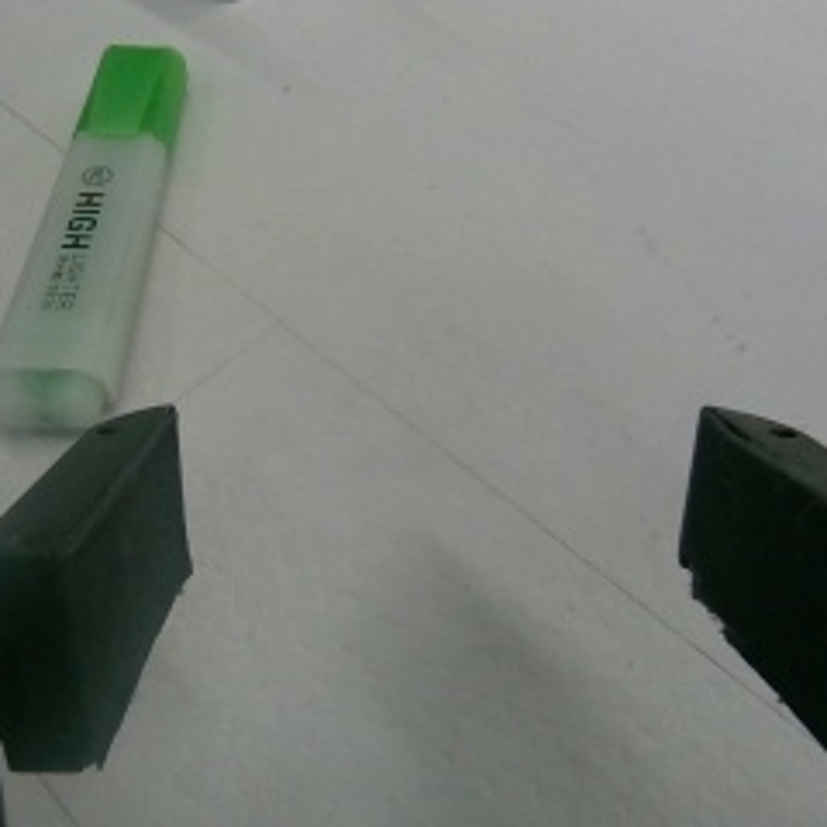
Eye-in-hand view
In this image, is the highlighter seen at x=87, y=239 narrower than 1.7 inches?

Yes

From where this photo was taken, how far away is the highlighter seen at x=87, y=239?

About 6.6 inches.

